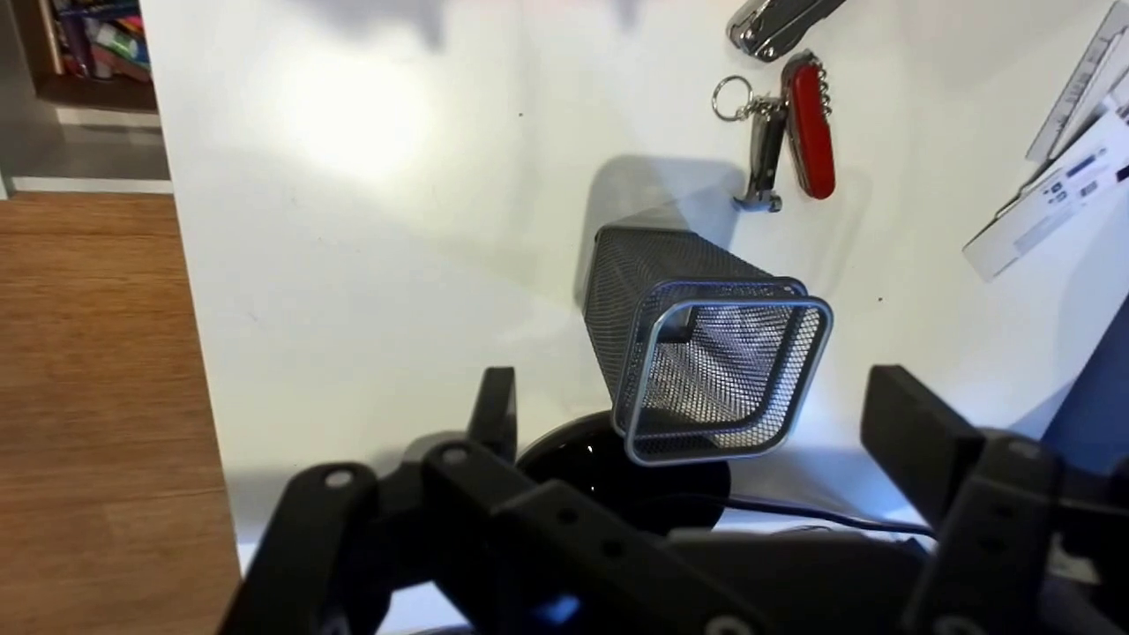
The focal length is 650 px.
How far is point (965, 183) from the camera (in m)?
0.458
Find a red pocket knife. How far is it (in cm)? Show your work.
Pixel: (801, 78)
Edges: (800, 54), (819, 198)
Size in the image = sqrt((819 - 800)^2 + (198 - 54)^2) = 145 px
Physical size: about 9.2 cm
Depth = focal length * physical size / size in the image = 650 * 9.2 / 145 = 41.2 cm
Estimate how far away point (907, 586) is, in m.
0.085
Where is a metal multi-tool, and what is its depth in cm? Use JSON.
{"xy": [758, 29], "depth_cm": 35.8}
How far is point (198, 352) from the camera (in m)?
1.190
